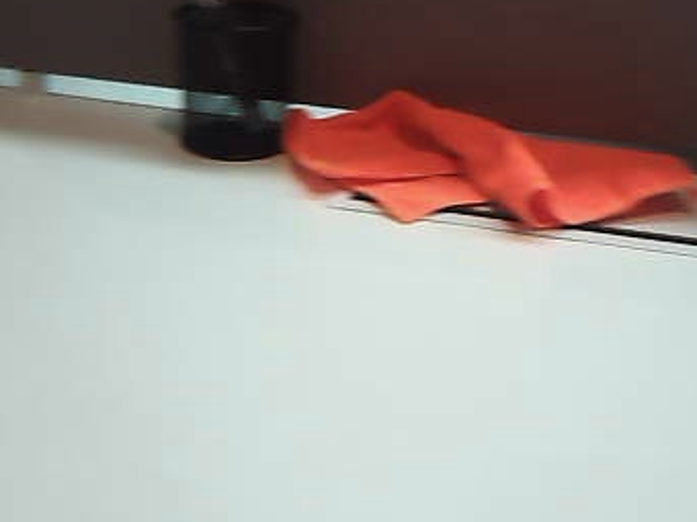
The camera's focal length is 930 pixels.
A string stretched from point (212, 25) to point (632, 496) would measure 44.0 cm.
Looking at point (558, 41) and point (68, 107), the one further back is point (68, 107).
The straight-line distance between point (68, 107) and point (171, 322) is 37.6 cm.
Of point (212, 25) and point (171, 322), the camera is closer to point (171, 322).
